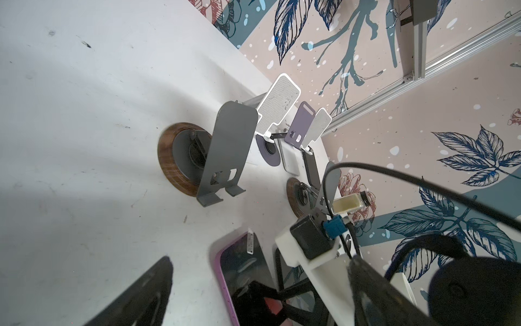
The alignment correction needed for the grey phone stand at x=225, y=146 in the gripper's frame is 3.5cm to the left and 1.2cm up.
The forward distance from the fingertips along the gripper's axis to the grey phone stand at x=225, y=146 is 11.6cm.
